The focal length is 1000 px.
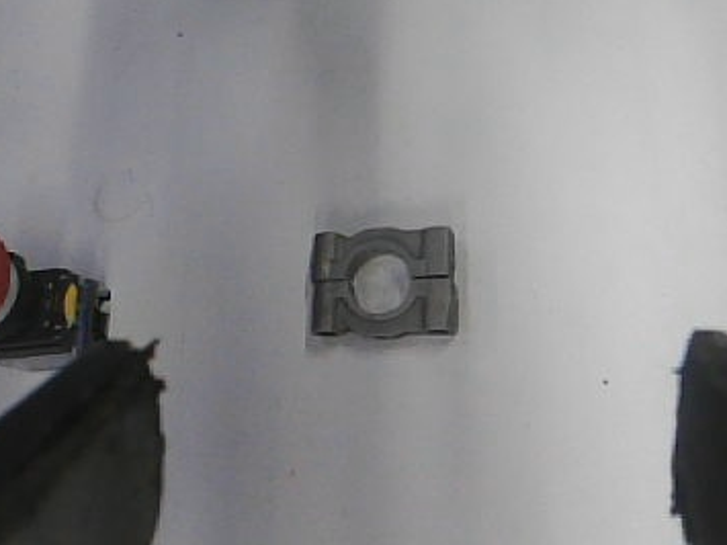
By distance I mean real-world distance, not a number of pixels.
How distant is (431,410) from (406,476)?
0.077 feet

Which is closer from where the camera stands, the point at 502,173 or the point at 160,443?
the point at 160,443

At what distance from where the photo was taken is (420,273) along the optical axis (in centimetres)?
36.0

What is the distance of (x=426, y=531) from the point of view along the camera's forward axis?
1.137 feet

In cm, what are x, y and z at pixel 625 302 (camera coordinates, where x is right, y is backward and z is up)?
(9.1, -34.9, -1.0)

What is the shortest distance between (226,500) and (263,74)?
16.8 centimetres

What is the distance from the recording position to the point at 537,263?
0.361 meters

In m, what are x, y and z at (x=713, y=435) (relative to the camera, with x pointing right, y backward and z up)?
(0.037, -0.107, -0.017)

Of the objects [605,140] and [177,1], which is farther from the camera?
[177,1]

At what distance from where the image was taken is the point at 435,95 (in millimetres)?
391

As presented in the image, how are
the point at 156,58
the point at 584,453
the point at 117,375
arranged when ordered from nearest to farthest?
1. the point at 117,375
2. the point at 584,453
3. the point at 156,58

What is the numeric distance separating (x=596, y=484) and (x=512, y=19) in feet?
0.587

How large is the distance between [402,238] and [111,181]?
130mm

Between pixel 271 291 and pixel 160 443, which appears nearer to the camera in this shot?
pixel 160 443

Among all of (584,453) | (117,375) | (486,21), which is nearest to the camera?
(117,375)

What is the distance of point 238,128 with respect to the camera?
409mm

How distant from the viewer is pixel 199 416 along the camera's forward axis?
37.9 cm

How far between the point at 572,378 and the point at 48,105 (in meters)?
0.251

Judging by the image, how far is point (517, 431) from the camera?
34.7cm

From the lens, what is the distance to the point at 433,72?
39.3cm

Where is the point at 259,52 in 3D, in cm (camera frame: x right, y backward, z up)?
(-4.4, -41.7, 9.2)

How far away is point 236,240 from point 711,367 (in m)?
0.302

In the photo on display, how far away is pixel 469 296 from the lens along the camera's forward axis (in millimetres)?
364
